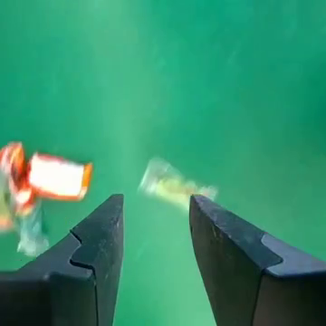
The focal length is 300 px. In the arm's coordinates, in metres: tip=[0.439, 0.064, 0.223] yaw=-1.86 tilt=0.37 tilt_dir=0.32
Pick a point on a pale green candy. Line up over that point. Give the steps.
Pale green candy: at (175, 186)
Where the gripper would land: (189, 167)
Offset right in the picture ≈ -0.016 m
Offset up in the picture ≈ -0.021 m
Picture right, in the arm's axes = (cos(yaw), sin(yaw)) = (cos(-1.86), sin(-1.86)) = (-0.285, -0.958)
Picture up, in the arm's axes = (-sin(yaw), cos(yaw)) = (0.958, -0.285)
Move = offset right · picture right + offset up · picture up = -0.016 · (-0.285, -0.958) + (-0.021) · (0.958, -0.285) = (-0.016, 0.021) m
New position = tip + move = (0.439, 0.064) + (-0.016, 0.021) = (0.423, 0.085) m
Distance to move = √((-0.016)² + 0.021²) = 0.026 m
Already lined up (within 0.02 m)? 0.026 ≥ 0.02, so no
